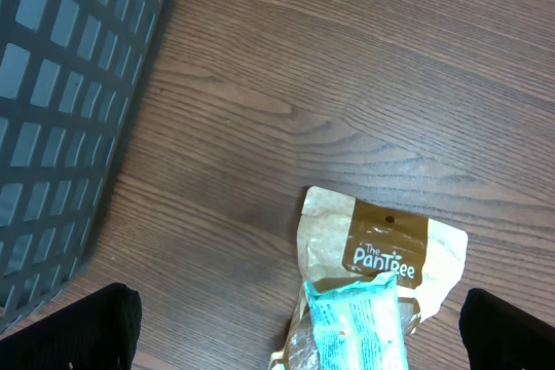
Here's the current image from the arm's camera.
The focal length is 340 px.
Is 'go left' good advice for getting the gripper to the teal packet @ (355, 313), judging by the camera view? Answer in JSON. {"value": "no"}
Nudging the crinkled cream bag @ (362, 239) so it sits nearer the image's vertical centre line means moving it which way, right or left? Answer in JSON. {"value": "left"}
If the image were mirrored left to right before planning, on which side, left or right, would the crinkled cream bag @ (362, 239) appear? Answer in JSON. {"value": "left"}
